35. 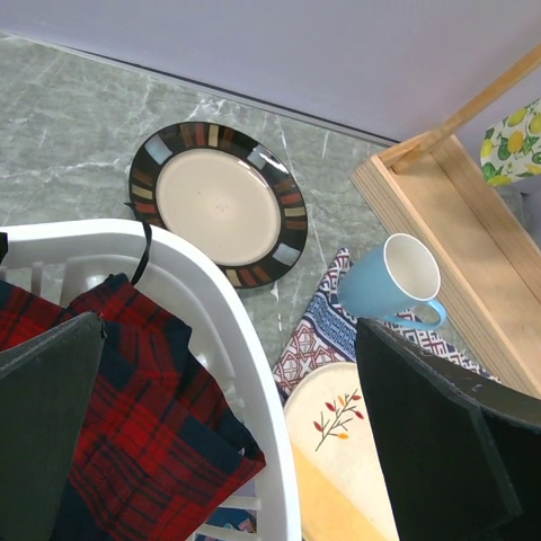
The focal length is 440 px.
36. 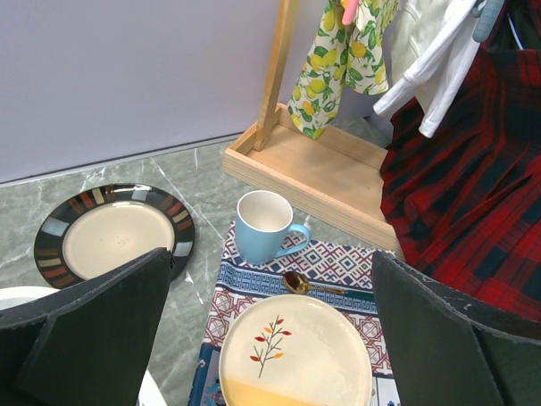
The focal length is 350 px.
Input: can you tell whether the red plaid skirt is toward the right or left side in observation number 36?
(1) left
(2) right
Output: (2)
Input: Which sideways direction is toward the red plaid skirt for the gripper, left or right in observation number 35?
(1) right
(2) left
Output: (2)
